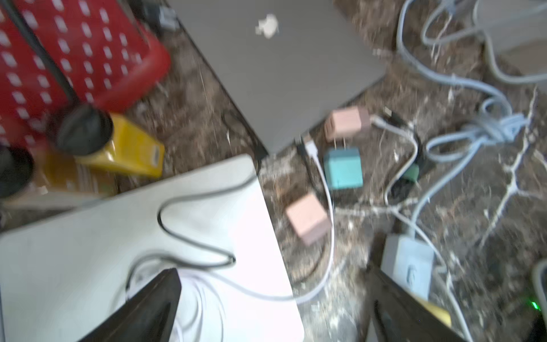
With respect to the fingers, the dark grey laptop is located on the right.
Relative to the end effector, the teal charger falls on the right.
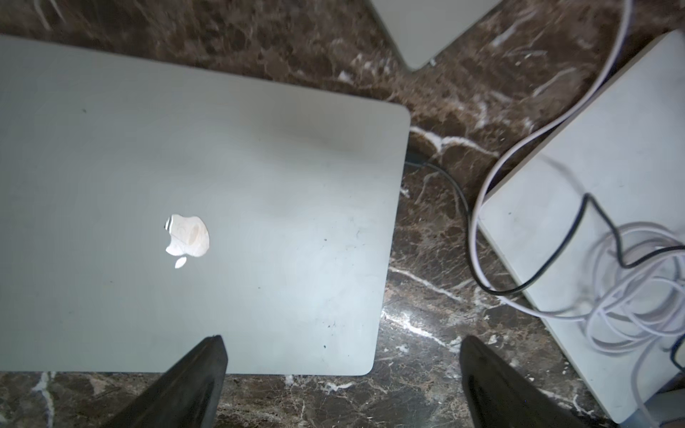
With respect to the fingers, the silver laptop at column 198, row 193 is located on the left.
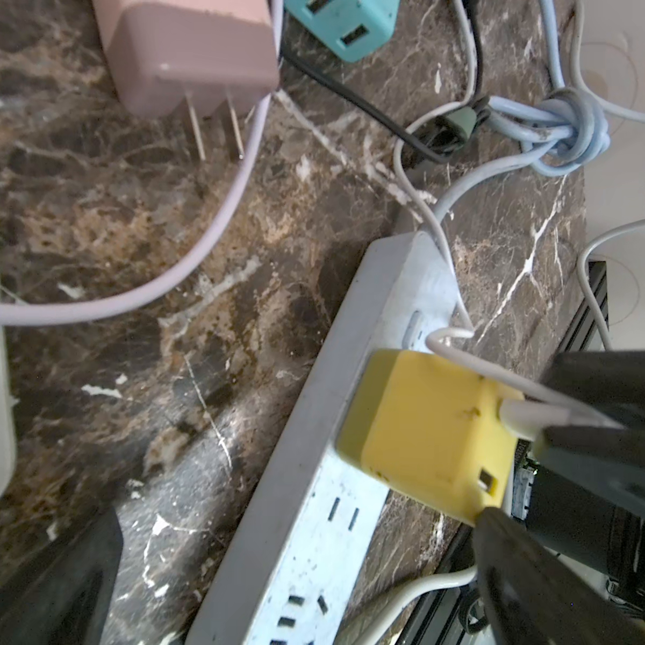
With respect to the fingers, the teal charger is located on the right.
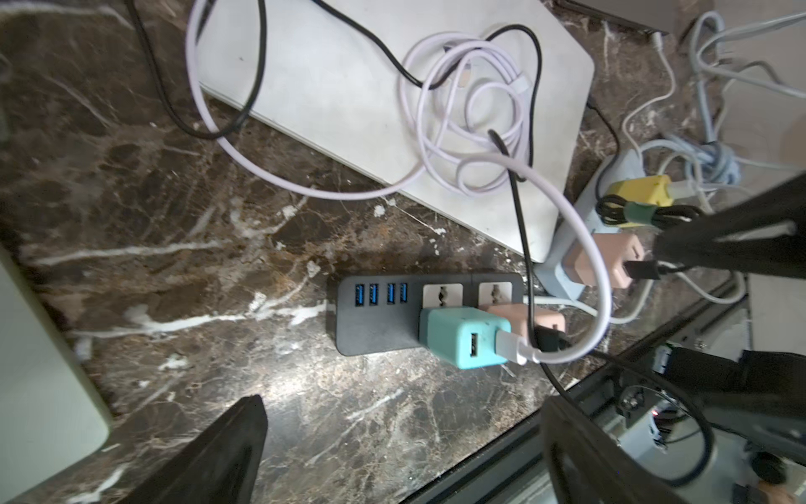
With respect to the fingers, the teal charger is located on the right.
